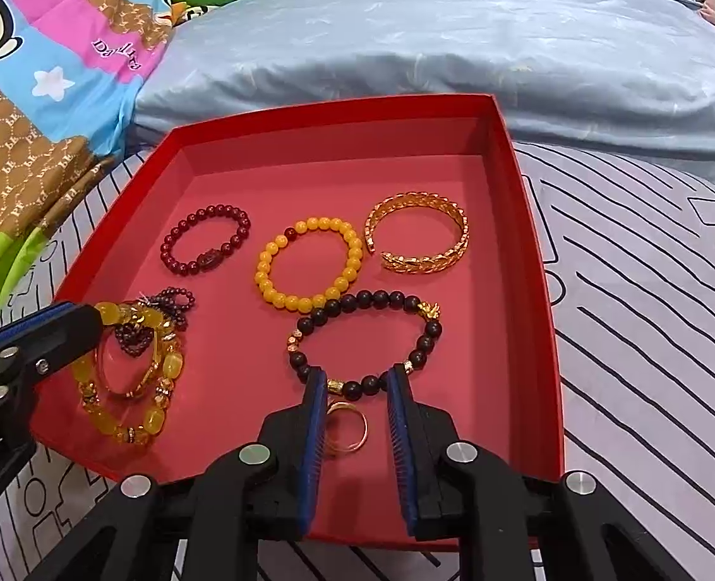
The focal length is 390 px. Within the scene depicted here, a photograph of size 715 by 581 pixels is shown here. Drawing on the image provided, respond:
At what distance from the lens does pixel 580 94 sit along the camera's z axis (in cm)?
28.6

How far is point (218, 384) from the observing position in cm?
18.2

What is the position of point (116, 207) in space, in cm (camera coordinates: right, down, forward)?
(-15.8, -5.4, 21.8)

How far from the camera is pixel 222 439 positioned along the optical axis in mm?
164

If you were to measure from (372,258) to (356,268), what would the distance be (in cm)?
1.2

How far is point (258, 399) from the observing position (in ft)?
0.57

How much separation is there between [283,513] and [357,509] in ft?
0.28

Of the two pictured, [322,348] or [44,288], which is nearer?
[322,348]

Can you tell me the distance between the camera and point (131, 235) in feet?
0.77

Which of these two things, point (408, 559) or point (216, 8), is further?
point (216, 8)

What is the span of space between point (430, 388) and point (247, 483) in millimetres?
109

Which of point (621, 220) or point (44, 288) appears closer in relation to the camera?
point (621, 220)

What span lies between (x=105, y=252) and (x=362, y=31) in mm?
354

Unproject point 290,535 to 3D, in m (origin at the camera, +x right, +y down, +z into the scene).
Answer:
(-0.013, 0.047, 0.063)

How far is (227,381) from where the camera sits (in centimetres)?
18.2

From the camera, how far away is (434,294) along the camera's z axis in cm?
19.2

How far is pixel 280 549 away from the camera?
130 millimetres

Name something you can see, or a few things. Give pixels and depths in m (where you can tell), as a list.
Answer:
- striped sheet [671,338]: 0.150 m
- gold bangle [419,237]
